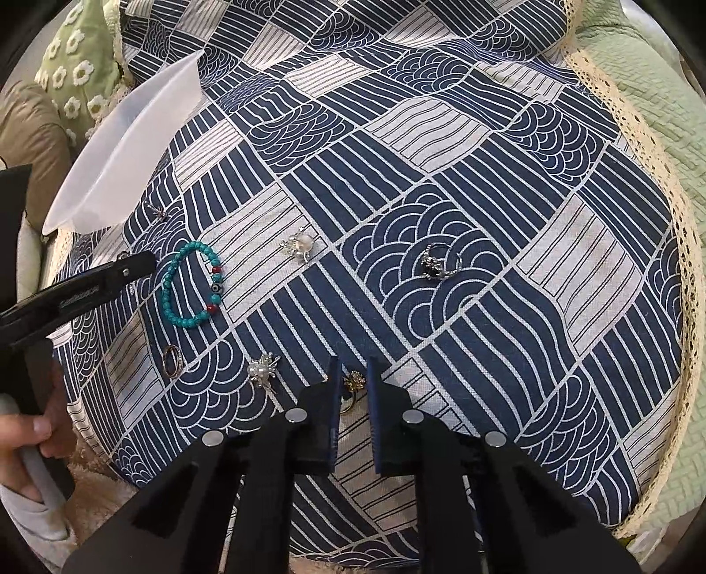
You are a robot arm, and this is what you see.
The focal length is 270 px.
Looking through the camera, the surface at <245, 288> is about 0.156 m away.
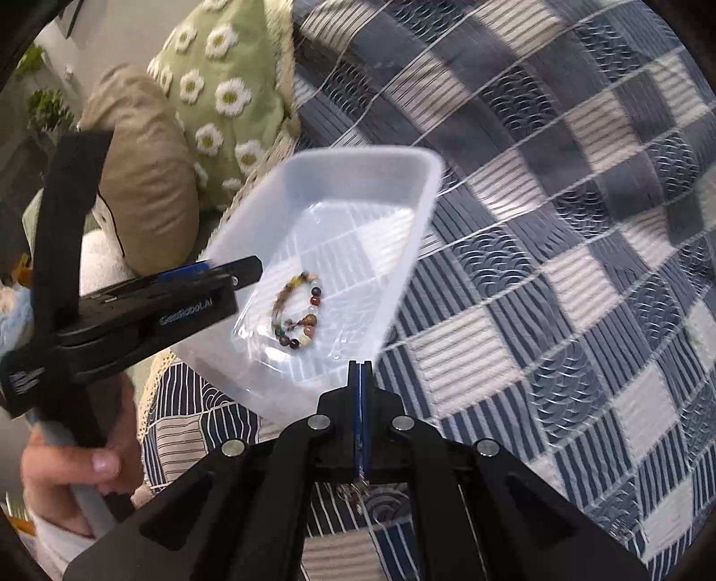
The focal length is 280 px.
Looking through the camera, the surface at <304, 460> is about 0.062 m away.
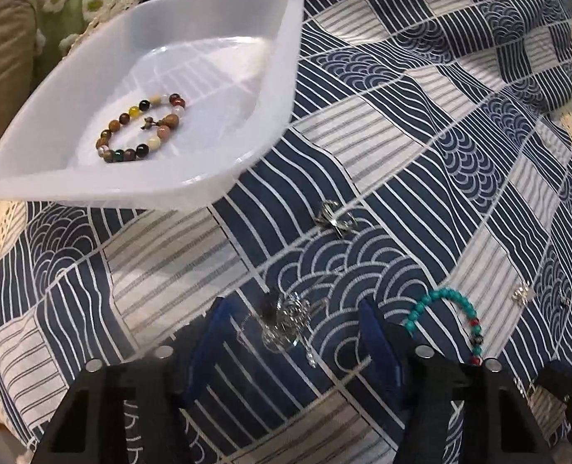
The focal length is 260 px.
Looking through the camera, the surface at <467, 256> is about 0.135 m away.
